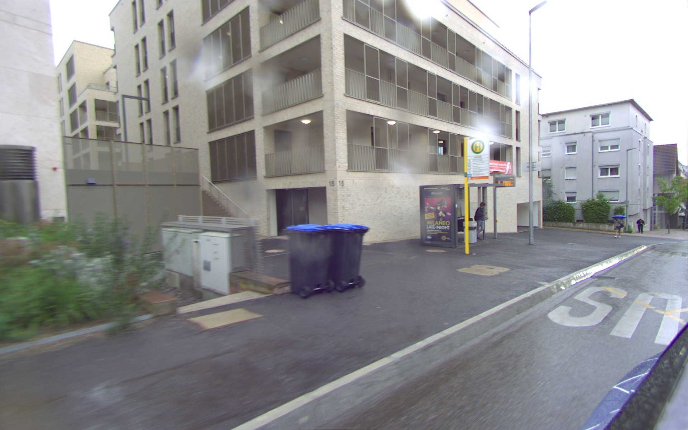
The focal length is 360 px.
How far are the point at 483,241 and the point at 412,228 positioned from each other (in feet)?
11.0

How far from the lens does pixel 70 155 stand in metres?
11.4

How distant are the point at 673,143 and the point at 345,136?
70.8 metres

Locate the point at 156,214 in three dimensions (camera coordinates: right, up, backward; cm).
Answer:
(-710, -15, -1377)

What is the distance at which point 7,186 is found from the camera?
9301 mm

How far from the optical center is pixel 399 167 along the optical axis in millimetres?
16762

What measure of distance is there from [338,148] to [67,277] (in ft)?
34.3

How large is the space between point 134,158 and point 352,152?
9079 millimetres

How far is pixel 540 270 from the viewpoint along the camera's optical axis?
28.2ft

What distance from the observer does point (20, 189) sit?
9398 millimetres

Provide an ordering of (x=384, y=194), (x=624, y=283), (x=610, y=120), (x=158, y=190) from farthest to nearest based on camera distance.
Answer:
(x=610, y=120) → (x=384, y=194) → (x=158, y=190) → (x=624, y=283)

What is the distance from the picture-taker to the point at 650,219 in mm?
49152

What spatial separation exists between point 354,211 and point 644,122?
1875 inches

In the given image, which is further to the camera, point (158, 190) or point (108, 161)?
point (158, 190)

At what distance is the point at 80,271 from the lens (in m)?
4.16

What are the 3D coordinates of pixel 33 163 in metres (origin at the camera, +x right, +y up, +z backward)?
(-8.57, 1.28, -9.98)

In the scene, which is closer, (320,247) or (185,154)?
(320,247)

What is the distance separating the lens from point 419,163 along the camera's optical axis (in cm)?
1815

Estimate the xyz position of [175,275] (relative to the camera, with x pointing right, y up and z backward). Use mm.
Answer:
(-3864, -1464, -8391)

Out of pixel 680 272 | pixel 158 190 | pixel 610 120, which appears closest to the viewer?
pixel 680 272

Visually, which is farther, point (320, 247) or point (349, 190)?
point (349, 190)

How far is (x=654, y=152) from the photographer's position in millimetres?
48670

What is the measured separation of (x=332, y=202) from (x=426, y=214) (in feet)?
12.9
